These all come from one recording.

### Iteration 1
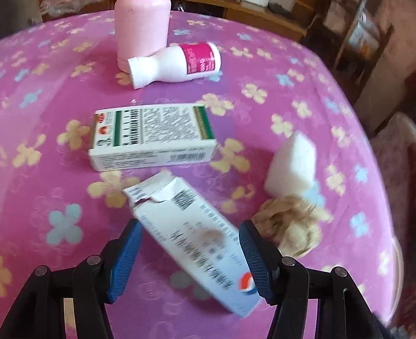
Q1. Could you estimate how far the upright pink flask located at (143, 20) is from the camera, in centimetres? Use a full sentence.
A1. Relative to the camera, the upright pink flask located at (143, 20) sits at a depth of 15.4 cm.

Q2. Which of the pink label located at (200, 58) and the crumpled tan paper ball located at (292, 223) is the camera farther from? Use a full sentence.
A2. Between the pink label located at (200, 58) and the crumpled tan paper ball located at (292, 223), the greater distance from the camera belongs to the pink label.

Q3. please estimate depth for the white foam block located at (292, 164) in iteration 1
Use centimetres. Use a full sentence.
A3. The white foam block located at (292, 164) in iteration 1 sits 14.5 cm from the camera.

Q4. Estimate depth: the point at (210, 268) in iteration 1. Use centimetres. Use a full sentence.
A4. The estimated depth of the point at (210, 268) in iteration 1 from the camera is 11.4 cm.


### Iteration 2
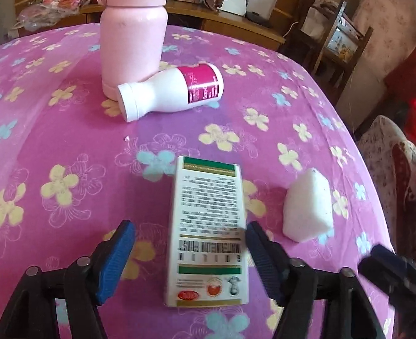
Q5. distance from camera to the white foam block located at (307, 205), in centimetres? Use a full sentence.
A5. The depth of the white foam block located at (307, 205) is 13.9 cm.

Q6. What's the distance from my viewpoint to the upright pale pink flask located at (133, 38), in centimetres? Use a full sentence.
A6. The upright pale pink flask located at (133, 38) appears at a camera distance of 13.3 cm.


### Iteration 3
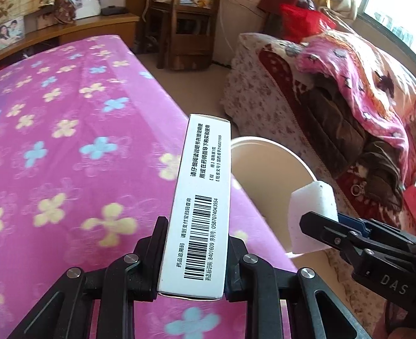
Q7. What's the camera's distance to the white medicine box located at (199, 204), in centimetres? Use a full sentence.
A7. The distance from the camera to the white medicine box located at (199, 204) is 8.5 cm.


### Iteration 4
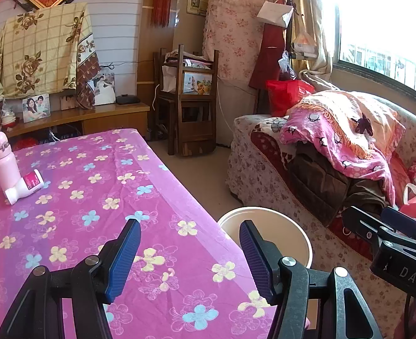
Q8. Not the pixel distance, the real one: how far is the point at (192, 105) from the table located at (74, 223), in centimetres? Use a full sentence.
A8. A straight line from the point at (192, 105) to the table located at (74, 223) would be 137.5 cm long.

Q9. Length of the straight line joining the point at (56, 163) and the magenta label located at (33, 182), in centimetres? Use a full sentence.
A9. A straight line from the point at (56, 163) to the magenta label located at (33, 182) would be 17.0 cm long.

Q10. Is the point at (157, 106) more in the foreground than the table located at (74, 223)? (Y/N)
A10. N

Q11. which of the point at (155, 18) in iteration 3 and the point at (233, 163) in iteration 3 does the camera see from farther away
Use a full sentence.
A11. Of the point at (155, 18) in iteration 3 and the point at (233, 163) in iteration 3, the one farther from the camera is the point at (155, 18) in iteration 3.

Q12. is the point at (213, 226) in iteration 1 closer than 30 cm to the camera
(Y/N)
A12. Y

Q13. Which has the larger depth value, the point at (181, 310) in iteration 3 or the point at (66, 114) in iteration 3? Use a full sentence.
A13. As for the point at (181, 310) in iteration 3 and the point at (66, 114) in iteration 3, the farther away is the point at (66, 114) in iteration 3.

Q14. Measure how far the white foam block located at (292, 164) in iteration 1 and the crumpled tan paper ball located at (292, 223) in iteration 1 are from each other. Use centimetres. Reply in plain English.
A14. Straight-line distance, the white foam block located at (292, 164) in iteration 1 to the crumpled tan paper ball located at (292, 223) in iteration 1: 4.7 cm.

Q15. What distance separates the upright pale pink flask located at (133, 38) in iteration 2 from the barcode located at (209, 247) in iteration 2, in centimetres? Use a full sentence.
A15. Going straight from the upright pale pink flask located at (133, 38) in iteration 2 to the barcode located at (209, 247) in iteration 2 covers 17.9 cm.

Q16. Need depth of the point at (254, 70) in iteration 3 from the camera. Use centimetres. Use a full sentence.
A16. The camera sees the point at (254, 70) in iteration 3 at a depth of 71.6 cm.

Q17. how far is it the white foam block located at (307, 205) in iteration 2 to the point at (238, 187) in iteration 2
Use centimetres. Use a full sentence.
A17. The point at (238, 187) in iteration 2 lies at a distance from the white foam block located at (307, 205) in iteration 2 of about 6.0 cm.

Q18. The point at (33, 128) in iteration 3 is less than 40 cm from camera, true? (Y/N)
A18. Y

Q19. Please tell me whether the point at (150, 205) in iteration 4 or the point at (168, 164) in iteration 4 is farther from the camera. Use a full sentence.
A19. In terms of distance to the camera, between the point at (150, 205) in iteration 4 and the point at (168, 164) in iteration 4 the larger belongs to the point at (168, 164) in iteration 4.

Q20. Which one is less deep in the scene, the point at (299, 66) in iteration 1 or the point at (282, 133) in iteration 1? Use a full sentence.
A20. Measured from the camera, the closer of the point at (299, 66) in iteration 1 and the point at (282, 133) in iteration 1 is the point at (282, 133) in iteration 1.

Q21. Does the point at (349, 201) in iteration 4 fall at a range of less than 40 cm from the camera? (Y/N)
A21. N

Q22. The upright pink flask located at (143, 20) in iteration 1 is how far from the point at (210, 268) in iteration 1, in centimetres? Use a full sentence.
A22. The actual distance between the point at (210, 268) in iteration 1 and the upright pink flask located at (143, 20) in iteration 1 is close to 24.2 cm.

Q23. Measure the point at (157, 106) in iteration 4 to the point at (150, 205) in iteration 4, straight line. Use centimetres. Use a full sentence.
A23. In the real scene, the point at (157, 106) in iteration 4 and the point at (150, 205) in iteration 4 are separated by 151.8 cm, point to point.

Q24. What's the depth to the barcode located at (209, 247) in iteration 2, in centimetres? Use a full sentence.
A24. The distance between the lens and the barcode located at (209, 247) in iteration 2 is 10.8 cm.

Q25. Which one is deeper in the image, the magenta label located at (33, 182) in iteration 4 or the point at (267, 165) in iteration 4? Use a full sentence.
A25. Of the point at (267, 165) in iteration 4 and the magenta label located at (33, 182) in iteration 4, the more remote from the camera is the point at (267, 165) in iteration 4.

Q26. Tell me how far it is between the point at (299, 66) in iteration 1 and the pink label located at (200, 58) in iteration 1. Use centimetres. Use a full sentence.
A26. The straight-line distance between the point at (299, 66) in iteration 1 and the pink label located at (200, 58) in iteration 1 is 29.4 cm.

